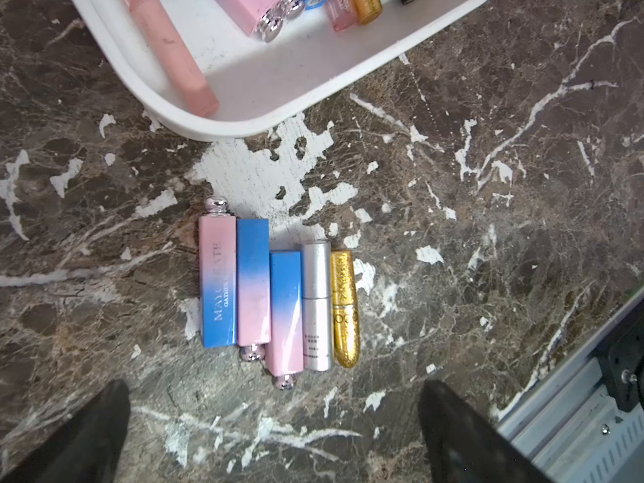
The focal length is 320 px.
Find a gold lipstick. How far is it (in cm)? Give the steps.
Location: (347, 336)
Edge pixels: (344, 249), (347, 367)
Size in the image = sqrt((347 - 344)^2 + (367 - 249)^2) = 118 px
Real size ≈ 7.3 cm
Distance from the camera = focal length * real size / size in the image = 320 * 7.3 / 118 = 19.8 cm
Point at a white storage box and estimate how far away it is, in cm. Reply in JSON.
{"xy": [268, 80], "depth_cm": 20.9}
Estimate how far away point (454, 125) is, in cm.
26.4
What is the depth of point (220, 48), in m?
0.200
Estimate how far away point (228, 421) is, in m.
0.201
